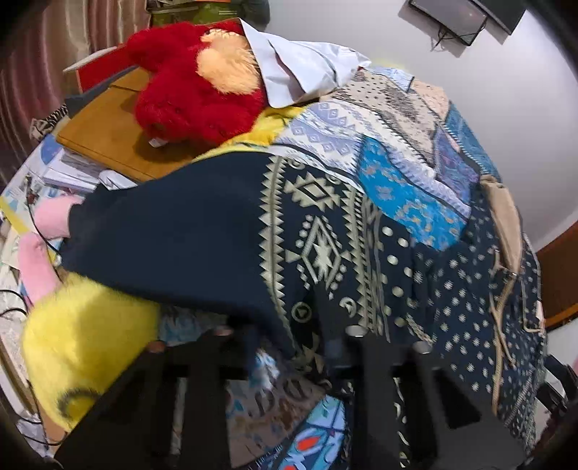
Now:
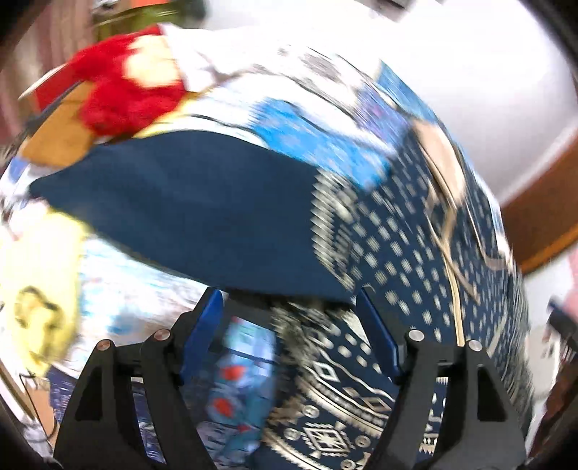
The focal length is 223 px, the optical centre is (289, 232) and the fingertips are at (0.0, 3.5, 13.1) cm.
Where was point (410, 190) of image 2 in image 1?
[479, 255]
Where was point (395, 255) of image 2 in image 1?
[460, 324]
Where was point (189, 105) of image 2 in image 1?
[282, 129]
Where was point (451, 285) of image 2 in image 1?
[496, 354]
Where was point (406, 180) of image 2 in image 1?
[476, 243]
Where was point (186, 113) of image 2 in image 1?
[284, 142]
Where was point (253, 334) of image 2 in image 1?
[332, 407]
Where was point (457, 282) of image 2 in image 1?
[502, 350]
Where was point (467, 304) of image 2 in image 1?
[506, 371]
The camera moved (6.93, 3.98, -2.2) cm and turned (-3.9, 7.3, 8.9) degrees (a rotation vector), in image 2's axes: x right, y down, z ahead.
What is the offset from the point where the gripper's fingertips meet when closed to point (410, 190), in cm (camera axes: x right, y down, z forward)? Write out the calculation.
Match in image 1: (479, 255)
Lens distortion: too large to triangulate
Depth ≈ 29.2 cm
Right of the camera ≈ 18.1 cm
Down from the camera ≈ -6.3 cm
Offset = (right, down, depth) − fingertips = (18.1, -6.3, 29.2) − (0.0, 3.5, 13.1) = (18.1, -9.8, 16.1) cm
Is that point where the fingertips would close? no
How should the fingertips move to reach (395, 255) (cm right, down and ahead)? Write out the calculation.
Match in image 1: (460, 324)
Lens distortion: too large to triangulate
Depth ≈ 25.6 cm
Right of the camera ≈ 13.3 cm
Down from the camera ≈ 2.8 cm
Offset = (right, down, depth) − fingertips = (13.3, 2.8, 25.6) − (0.0, 3.5, 13.1) = (13.3, -0.7, 12.5) cm
Is that point where the fingertips would close? no
